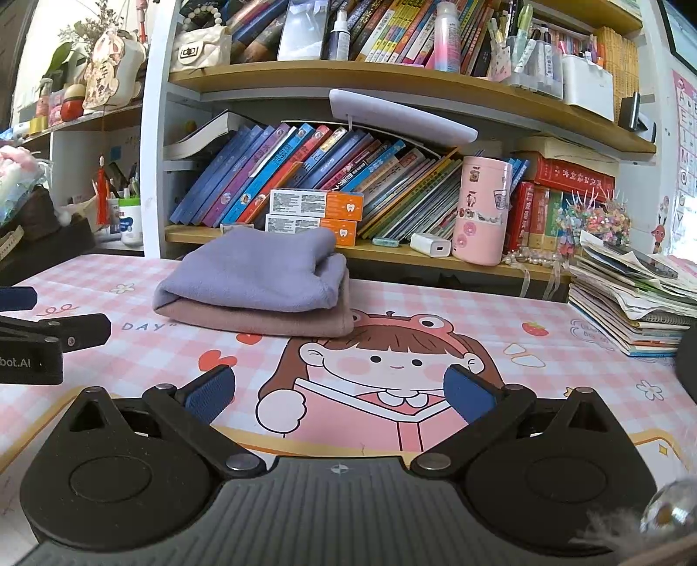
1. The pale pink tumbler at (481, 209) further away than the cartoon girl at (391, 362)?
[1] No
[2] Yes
2
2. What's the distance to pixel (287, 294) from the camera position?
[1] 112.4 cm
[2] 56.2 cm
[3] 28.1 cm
3
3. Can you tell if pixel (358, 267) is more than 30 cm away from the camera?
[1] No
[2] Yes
2
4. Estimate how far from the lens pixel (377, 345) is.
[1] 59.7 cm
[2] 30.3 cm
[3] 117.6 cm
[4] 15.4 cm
2
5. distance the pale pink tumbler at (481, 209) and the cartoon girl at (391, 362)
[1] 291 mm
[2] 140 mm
1
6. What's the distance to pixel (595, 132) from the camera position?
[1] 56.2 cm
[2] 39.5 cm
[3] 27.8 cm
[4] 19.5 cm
2
